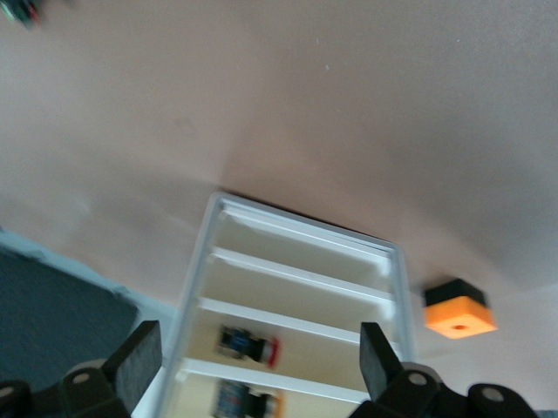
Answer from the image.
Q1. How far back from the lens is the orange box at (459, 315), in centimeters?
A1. Roughly 52.8 centimeters.

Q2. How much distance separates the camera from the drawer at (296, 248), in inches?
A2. Around 19.9 inches.

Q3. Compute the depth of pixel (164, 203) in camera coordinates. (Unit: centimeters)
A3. Roughly 51.0 centimeters from the viewpoint.

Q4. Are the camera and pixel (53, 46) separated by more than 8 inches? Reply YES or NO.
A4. YES

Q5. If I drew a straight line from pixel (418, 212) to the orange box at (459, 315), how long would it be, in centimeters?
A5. About 20.7 centimeters, straight-line.

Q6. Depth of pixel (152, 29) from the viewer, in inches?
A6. It's 12.2 inches away.

